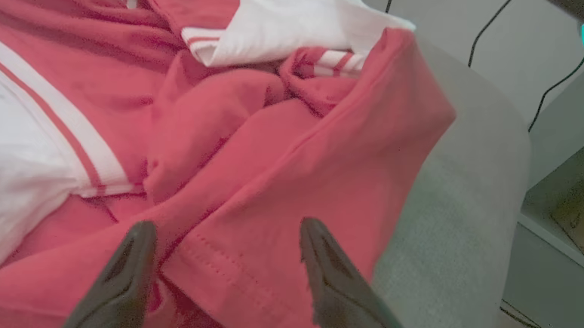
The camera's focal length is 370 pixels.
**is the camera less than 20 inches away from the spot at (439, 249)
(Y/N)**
Y.

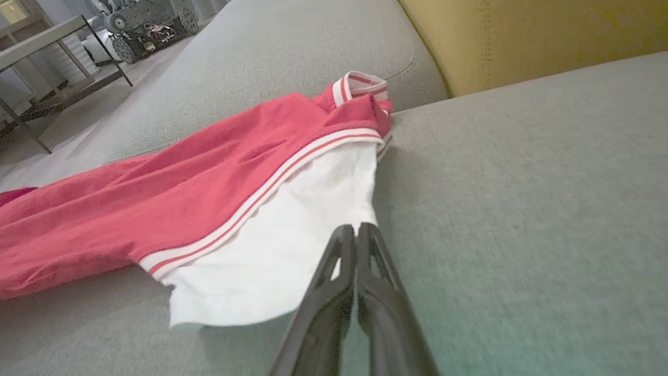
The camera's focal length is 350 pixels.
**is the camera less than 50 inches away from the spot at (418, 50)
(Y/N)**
Y.

